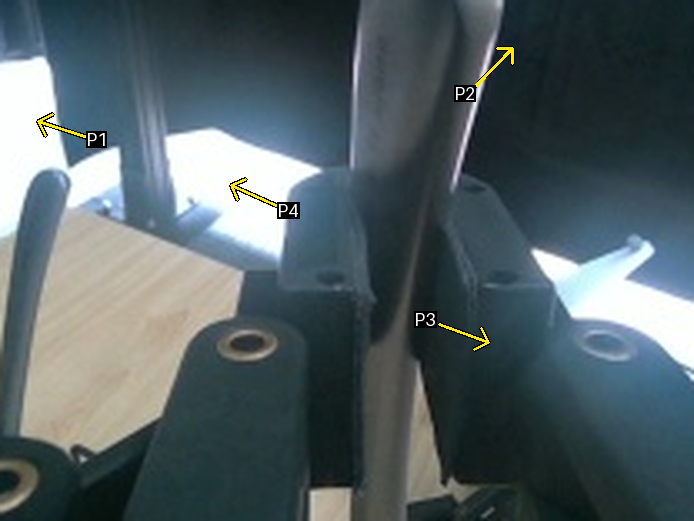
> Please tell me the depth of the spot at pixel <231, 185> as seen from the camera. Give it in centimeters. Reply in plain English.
Roughly 177 cm.
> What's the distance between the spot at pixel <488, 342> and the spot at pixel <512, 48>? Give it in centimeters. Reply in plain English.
118 cm
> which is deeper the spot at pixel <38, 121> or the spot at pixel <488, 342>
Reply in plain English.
I'd go with the spot at pixel <38, 121>.
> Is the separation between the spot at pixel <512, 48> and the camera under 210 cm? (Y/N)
Y
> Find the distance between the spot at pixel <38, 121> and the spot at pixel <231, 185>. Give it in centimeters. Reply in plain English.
I get 78 cm.
